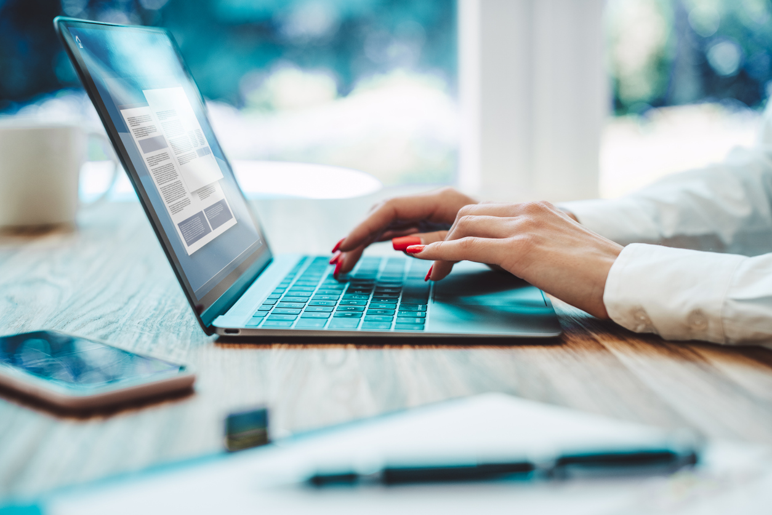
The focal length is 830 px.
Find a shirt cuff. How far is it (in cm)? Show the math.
Position in the image: (671, 291)
Edge pixels: (606, 287), (725, 296)
Apparent size = sqrt((725 - 606)^2 + (296 - 287)^2) = 119 px
Real size: about 6.1 cm
Distance = focal length * real size / apparent size = 830 * 6.1 / 119 = 42.5 cm
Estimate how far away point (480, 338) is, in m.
0.42
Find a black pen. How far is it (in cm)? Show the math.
Position in the image: (523, 469)
Edge pixels: (310, 482), (696, 457)
Apparent size = sqrt((696 - 310)^2 + (482 - 457)^2) = 387 px
Real size: about 14.1 cm
Distance = focal length * real size / apparent size = 830 * 14.1 / 387 = 30.2 cm
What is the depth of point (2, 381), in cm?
37.1
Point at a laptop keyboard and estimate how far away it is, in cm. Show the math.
Position in the image: (348, 297)
Edge pixels: (255, 311), (428, 290)
Apparent size = sqrt((428 - 255)^2 + (311 - 290)^2) = 174 px
Real size: about 10.2 cm
Distance = focal length * real size / apparent size = 830 * 10.2 / 174 = 48.7 cm
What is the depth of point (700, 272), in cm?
42.7
